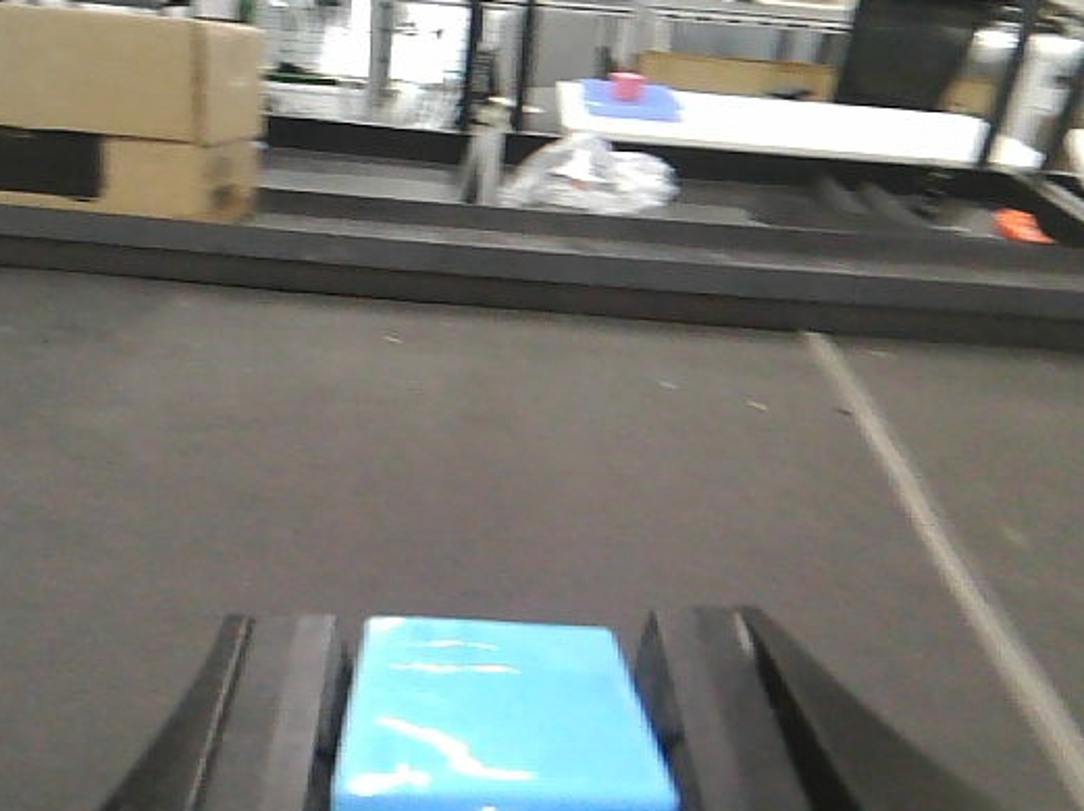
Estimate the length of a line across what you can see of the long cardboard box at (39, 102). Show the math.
True size ≈ 25.2 cm
Edges: (32, 204), (47, 7)
Apparent size = √((47 - 32)² + (204 - 7)²) = 198 px
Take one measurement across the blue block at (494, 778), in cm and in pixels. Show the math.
True size ≈ 2.8 cm
Edges: (331, 778), (673, 778)
Apparent size = 673 - 331 = 342 px
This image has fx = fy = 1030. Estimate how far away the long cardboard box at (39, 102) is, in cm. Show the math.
Distance = focal length · true size / apparent size = 1030 · 25.2 / 198 = 131.1 cm
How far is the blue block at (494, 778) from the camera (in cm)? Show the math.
Distance = focal length · true size / apparent size = 1030 · 2.8 / 342 = 8.4 cm
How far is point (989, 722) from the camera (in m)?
0.695
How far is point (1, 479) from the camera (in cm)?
78.8
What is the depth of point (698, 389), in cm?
101.4
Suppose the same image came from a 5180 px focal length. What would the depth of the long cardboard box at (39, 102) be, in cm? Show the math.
Distance = focal length · true size / apparent size = 5180 · 25.2 / 198 = 659.3 cm
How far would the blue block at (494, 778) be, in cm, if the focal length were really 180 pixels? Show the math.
Distance = focal length · true size / apparent size = 180 · 2.8 / 342 = 1.5 cm
